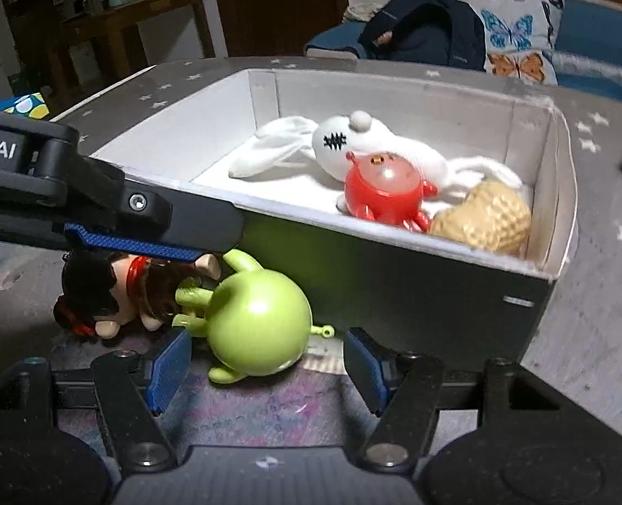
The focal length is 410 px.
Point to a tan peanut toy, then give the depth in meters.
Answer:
(486,216), 0.204 meters

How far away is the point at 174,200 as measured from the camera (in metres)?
0.13

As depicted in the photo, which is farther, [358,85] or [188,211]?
[358,85]

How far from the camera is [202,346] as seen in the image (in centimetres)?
21.0

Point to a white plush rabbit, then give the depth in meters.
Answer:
(355, 142), 0.274 meters

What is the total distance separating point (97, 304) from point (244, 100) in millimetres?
250

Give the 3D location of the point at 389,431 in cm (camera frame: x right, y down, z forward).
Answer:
(1.4, 3.1, 6.5)

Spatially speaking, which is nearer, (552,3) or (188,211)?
(188,211)

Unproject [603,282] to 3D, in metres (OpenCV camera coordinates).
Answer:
(0.186, 0.021, 0.210)

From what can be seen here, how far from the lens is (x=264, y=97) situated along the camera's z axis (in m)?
0.37

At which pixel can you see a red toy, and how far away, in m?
(382, 186), 0.227 m

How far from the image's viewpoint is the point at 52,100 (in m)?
3.23

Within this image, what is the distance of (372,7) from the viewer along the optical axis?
1429 millimetres

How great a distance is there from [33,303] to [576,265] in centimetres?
37.6

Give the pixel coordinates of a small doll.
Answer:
(108, 290)

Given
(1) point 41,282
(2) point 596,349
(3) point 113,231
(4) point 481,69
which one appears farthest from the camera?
(4) point 481,69

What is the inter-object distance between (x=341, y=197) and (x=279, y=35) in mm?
2409

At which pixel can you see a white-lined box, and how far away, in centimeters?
(560, 197), 16.6 centimeters

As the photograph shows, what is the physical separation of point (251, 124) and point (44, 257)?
0.761ft

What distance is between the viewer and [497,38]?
4.109 ft

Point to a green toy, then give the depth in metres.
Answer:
(259, 323), 0.164 metres

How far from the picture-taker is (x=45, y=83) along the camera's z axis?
3.31 m

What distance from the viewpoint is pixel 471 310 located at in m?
0.15
